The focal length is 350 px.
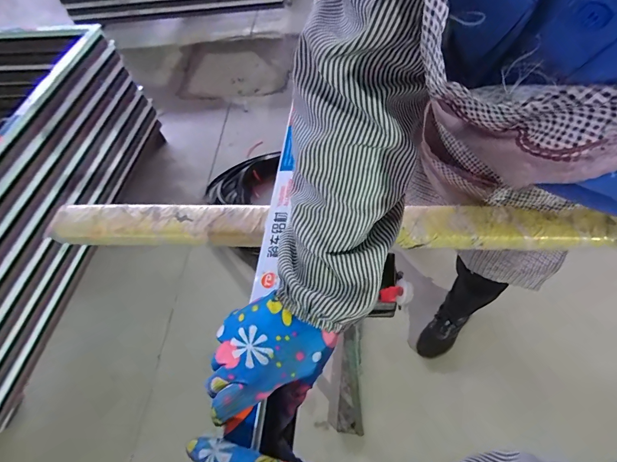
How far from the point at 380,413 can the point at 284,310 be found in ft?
3.806

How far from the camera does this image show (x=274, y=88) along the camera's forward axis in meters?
2.317

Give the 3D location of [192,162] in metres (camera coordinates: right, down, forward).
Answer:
(-0.622, -0.377, 1.973)

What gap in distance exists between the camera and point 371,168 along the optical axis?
294 millimetres

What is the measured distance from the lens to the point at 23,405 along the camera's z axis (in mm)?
1221

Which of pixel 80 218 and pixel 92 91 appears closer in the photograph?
pixel 80 218

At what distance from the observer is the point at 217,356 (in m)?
0.322

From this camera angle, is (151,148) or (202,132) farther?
(202,132)

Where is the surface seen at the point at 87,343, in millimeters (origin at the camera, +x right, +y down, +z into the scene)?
(-811, 419, 1391)

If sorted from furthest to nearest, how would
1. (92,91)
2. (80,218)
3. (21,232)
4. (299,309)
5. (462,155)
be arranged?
(92,91)
(21,232)
(80,218)
(462,155)
(299,309)

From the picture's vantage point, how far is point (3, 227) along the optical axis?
1126 mm

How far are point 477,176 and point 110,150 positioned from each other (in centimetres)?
156.0

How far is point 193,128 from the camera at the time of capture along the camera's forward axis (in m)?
2.161

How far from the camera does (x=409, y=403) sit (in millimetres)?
1267

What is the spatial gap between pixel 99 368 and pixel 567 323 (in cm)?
178.9

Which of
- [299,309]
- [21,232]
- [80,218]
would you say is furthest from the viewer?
[21,232]

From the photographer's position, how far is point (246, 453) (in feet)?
0.877

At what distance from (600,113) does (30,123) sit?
1.473 metres

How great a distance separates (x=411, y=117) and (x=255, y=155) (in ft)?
5.634

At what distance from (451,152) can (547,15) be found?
267 millimetres

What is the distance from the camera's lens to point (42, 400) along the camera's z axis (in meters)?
1.267

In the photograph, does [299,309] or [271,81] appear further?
[271,81]

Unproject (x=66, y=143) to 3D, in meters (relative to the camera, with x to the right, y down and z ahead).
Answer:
(-0.854, -0.314, 1.347)
